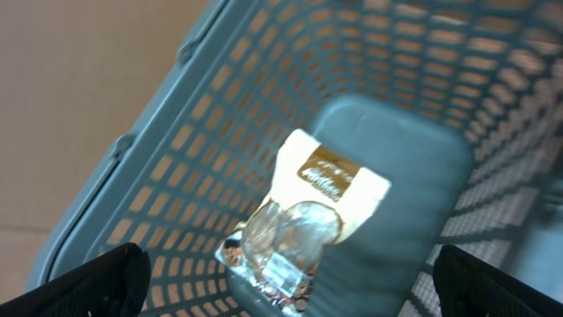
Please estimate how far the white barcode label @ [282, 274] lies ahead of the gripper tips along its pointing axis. roughly 205 mm
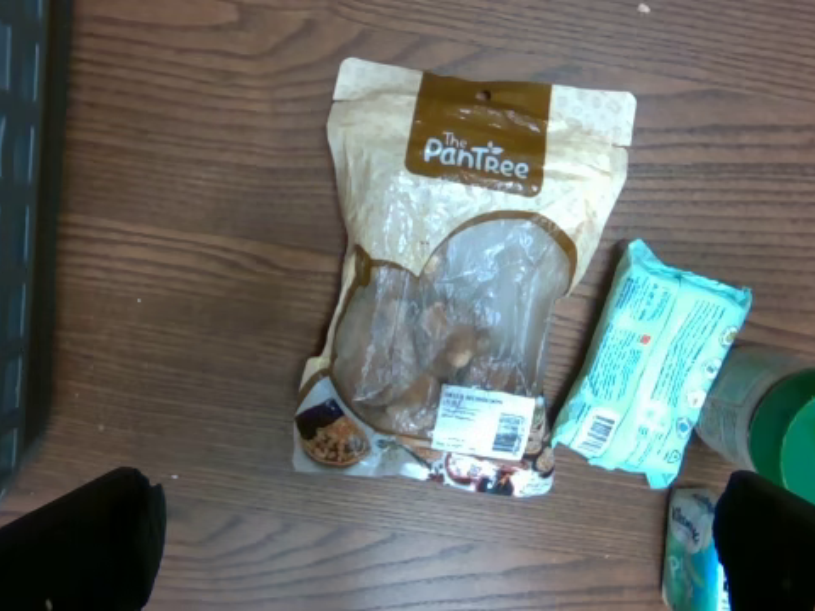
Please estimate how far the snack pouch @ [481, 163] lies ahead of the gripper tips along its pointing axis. roughly 210 mm
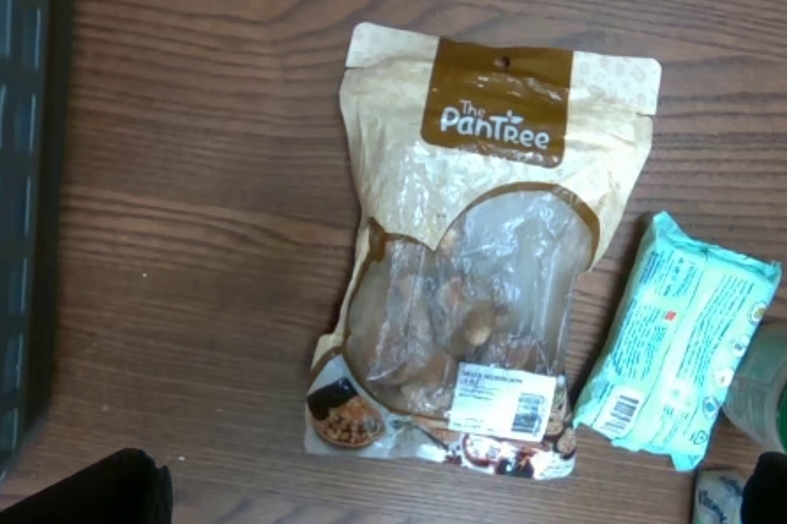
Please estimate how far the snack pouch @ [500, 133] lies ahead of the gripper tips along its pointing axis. roughly 208 mm
